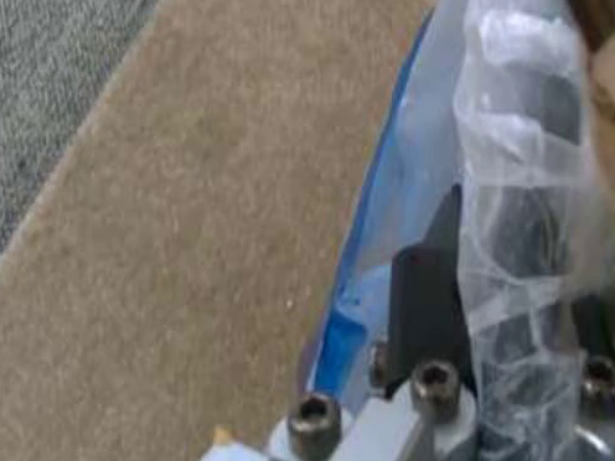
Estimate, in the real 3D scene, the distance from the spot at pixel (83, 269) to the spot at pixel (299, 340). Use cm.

roughly 13.3 cm

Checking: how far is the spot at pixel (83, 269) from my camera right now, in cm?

roughly 39.2 cm

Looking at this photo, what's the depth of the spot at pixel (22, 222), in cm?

roughly 40.3 cm

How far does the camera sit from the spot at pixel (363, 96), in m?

roughly 0.434 m

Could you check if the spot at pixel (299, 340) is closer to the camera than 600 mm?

yes

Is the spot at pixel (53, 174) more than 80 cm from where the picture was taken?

no

